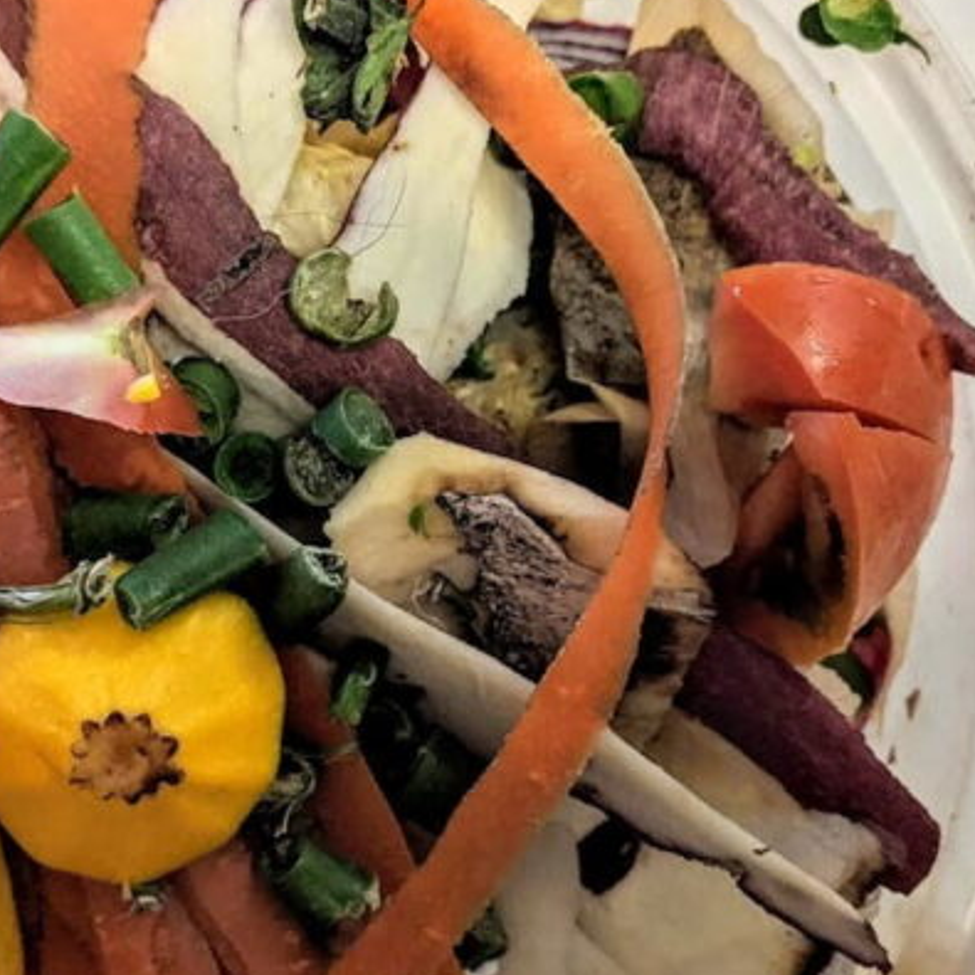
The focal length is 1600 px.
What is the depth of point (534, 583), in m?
0.16
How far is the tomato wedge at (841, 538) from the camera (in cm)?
16.5
